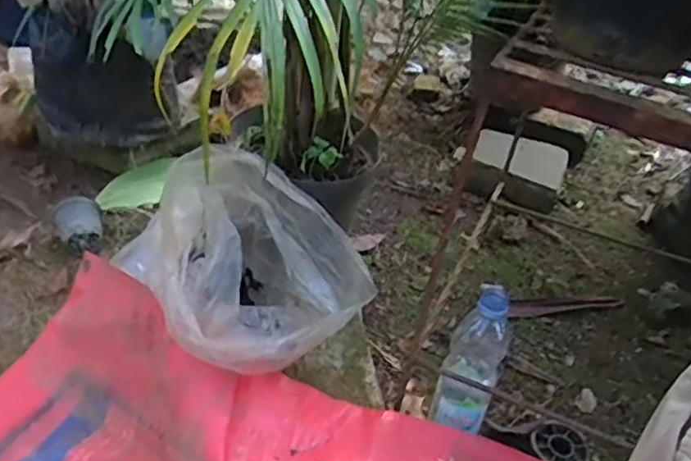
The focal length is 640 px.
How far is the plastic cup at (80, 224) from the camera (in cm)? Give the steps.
Edges: (78, 195), (79, 252)
Real size ≈ 9.0 cm
Size in pixels = sqrt((79 - 78)^2 + (252 - 195)^2) = 57 px
Depth = focal length * real size / size in pixels = 640 * 9.0 / 57 = 101.1 cm
